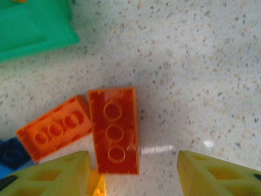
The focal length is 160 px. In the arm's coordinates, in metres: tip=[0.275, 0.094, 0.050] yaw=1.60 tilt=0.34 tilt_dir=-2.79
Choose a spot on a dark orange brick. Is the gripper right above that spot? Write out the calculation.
Dark orange brick: pixel (114, 131)
Spot straight below the gripper: (136, 144)
Gap right in the picture ≈ -0.016 m
Gap up in the picture ≈ 0.009 m
Picture right, in the arm's axes = (cos(yaw), sin(yaw)) = (cos(1.60), sin(1.60)) = (-0.029, 1.000)
Picture up, in the arm's axes = (-sin(yaw), cos(yaw)) = (-1.000, -0.029)
Move = gap right × picture right + gap up × picture up = -0.016 × (-0.029, 1.000) + 0.009 × (-1.000, -0.029) = (-0.009, -0.016) m
Target = tip + move = (0.275, 0.094) + (-0.009, -0.016) = (0.266, 0.078) m
Length of the move = √((-0.009)² + (-0.016)²) = 0.018 m
Lined up (within 0.02 m)? 0.018 < 0.02, so yes
